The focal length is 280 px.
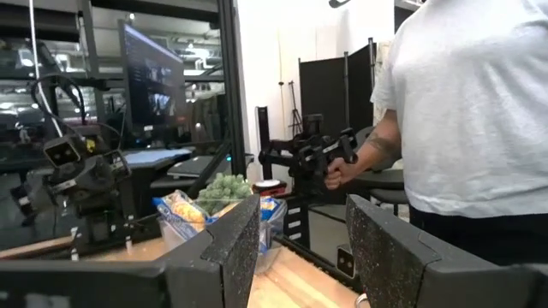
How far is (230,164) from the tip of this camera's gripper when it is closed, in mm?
728

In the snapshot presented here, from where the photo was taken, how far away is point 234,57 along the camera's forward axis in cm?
80.0

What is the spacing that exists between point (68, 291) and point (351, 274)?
49.4 centimetres

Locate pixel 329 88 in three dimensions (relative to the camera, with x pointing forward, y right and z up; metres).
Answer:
(3.052, 0.581, 0.752)

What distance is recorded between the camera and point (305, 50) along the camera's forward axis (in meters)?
3.261

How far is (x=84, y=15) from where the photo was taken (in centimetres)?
223.5

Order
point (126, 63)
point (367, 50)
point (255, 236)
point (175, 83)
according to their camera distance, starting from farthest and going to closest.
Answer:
point (367, 50)
point (175, 83)
point (126, 63)
point (255, 236)

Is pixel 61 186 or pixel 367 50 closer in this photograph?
pixel 61 186

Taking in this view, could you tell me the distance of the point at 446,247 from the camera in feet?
0.213

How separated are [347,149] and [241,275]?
0.623 m

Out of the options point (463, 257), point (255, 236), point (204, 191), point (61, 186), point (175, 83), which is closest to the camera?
point (463, 257)

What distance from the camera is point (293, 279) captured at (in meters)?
0.499

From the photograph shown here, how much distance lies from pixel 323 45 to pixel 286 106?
0.841m

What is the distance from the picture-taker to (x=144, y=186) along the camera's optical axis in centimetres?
106.3

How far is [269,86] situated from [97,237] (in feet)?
9.322

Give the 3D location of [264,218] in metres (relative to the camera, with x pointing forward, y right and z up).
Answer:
(0.531, -0.023, -0.118)

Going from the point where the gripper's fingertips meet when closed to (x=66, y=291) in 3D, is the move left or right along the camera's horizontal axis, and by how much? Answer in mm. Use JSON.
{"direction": "left", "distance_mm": 38}

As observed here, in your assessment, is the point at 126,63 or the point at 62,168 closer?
the point at 62,168

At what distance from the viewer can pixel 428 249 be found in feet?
0.210

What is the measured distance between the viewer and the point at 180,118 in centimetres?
133.2

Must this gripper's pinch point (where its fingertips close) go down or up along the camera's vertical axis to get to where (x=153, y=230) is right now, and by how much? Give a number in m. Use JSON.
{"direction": "down", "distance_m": 0.175}

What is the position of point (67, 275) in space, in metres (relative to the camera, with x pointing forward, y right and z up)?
(0.035, -0.027, -0.015)

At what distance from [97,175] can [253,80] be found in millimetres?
2894

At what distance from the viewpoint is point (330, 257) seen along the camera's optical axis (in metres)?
0.552

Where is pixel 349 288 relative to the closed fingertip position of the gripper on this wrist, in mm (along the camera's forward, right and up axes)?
(352, 113, -202)

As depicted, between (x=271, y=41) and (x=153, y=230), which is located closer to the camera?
(x=153, y=230)

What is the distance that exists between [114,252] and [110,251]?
1.8cm
